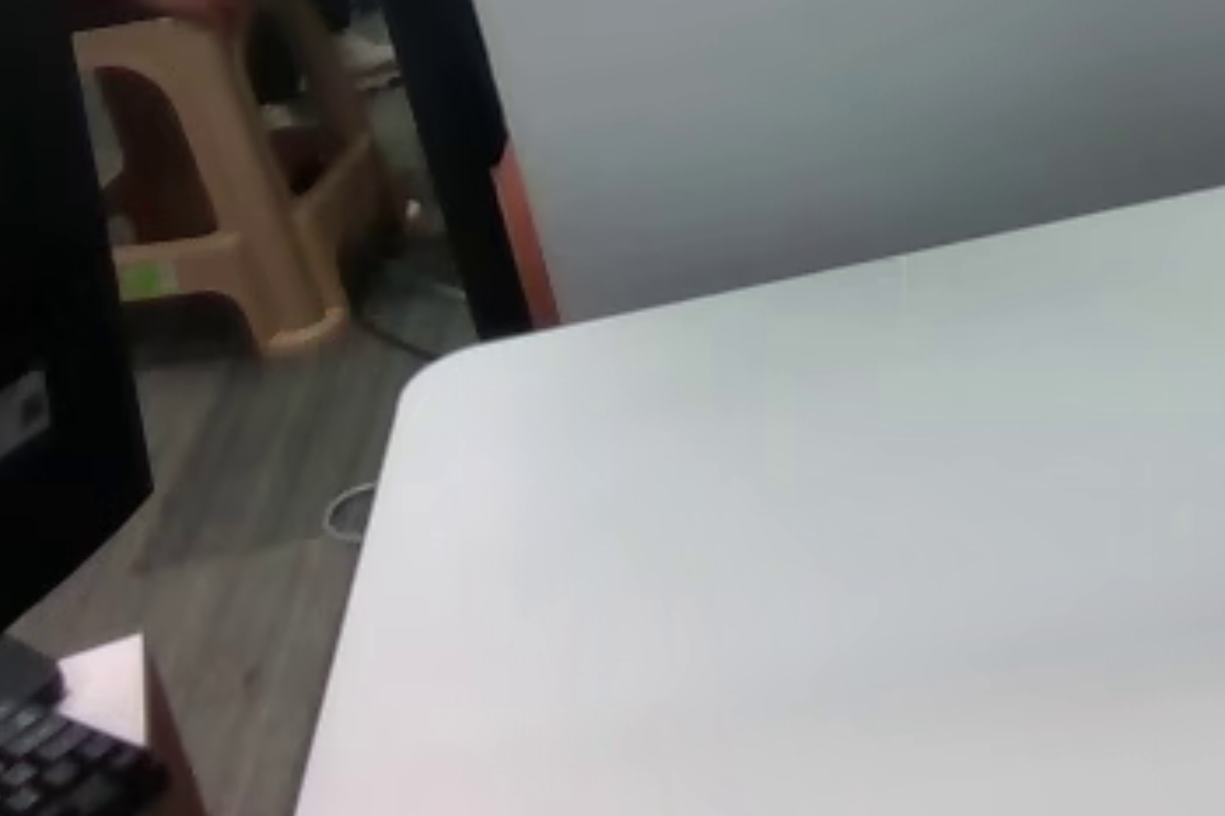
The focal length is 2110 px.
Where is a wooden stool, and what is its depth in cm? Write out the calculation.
Position in the image: (292, 197)
Edge pixels: (180, 24), (296, 347)
Apparent span = √((296 − 180)² + (347 − 24)²) = 343 px
Actual span ≈ 44.2 cm
Distance from the camera = focal length × actual span ÷ apparent span = 2110 × 44.2 ÷ 343 = 271.9 cm
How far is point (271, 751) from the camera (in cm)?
193.0
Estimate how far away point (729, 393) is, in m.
0.76
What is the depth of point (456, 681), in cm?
63.5
